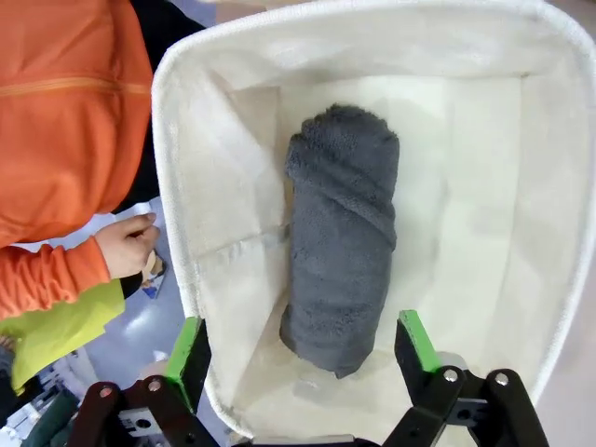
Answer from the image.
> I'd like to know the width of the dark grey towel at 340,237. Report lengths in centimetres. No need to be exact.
7cm
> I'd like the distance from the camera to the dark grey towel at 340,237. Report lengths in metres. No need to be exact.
0.21m
